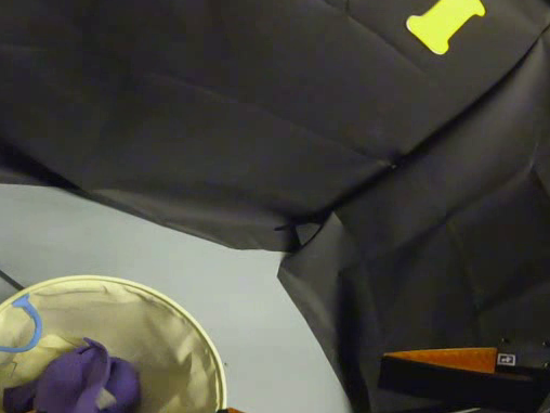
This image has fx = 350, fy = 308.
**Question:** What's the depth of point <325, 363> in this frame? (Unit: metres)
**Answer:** Estimated at 1.033 metres.

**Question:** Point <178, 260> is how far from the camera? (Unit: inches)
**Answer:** Around 35.5 inches.

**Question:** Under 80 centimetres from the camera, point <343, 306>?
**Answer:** Nope.

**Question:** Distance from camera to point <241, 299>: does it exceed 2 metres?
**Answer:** Nope.

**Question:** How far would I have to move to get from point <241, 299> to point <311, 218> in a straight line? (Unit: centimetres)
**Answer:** Estimated: 34.8 centimetres.

